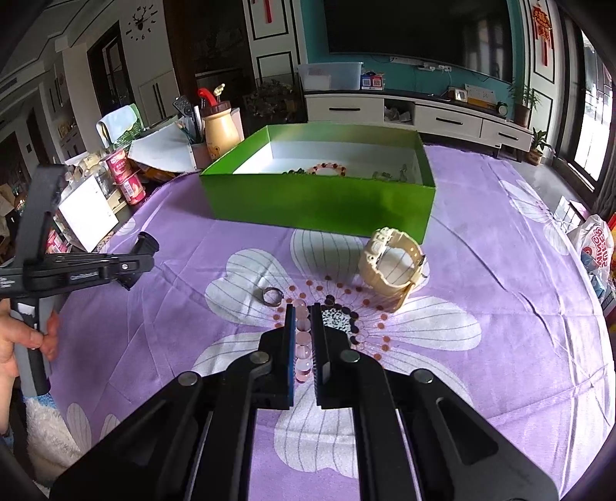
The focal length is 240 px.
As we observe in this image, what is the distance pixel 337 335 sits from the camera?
8.4 cm

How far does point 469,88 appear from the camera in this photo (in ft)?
4.252

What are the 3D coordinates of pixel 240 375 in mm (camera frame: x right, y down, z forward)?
(-19, 37, 61)

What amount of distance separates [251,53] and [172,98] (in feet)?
3.590

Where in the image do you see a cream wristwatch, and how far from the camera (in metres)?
(392, 265), 0.229 metres

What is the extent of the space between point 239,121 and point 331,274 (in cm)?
49.5

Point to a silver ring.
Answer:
[272,296]

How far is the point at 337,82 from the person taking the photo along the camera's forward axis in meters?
1.450

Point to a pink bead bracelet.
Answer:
[303,347]

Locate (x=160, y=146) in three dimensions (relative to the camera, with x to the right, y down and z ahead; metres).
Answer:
(-0.326, -0.235, 0.427)

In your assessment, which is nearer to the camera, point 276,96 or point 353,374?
point 353,374

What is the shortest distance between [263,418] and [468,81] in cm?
240.8

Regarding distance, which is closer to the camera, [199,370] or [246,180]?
[199,370]

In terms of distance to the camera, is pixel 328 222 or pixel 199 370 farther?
pixel 328 222

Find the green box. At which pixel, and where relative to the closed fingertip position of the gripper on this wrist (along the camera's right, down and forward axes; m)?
[319, 200], offset (0.014, -0.088, 0.114)

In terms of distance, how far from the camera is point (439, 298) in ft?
0.631

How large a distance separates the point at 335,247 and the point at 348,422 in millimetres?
175

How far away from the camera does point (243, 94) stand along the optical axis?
3084mm

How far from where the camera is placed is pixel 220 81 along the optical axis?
2613mm

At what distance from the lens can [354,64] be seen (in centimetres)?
126.8

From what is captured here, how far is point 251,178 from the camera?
0.817ft
